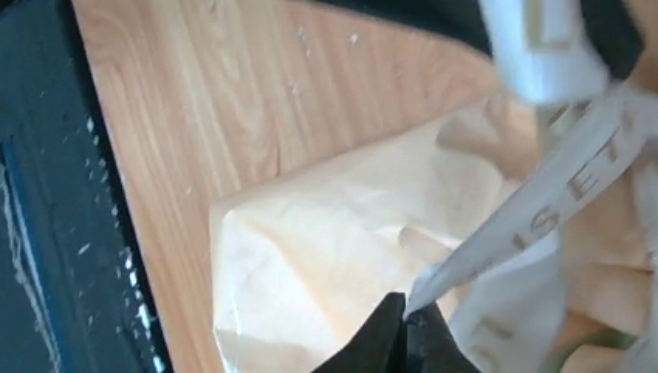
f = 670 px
<question>Range to the printed ribbon at 553,189, in centimetres? No need to be exact.</question>
<answer>12 cm.</answer>
<question>Distance of the spot at 511,307 from the lens, in centimetres? No need to be exact.</question>
<answer>About 15 cm.</answer>
<question>How far does the spot at 353,70 lie from the point of view of this shot, in centimetres? No need to be exact.</question>
<answer>Looks like 26 cm.</answer>
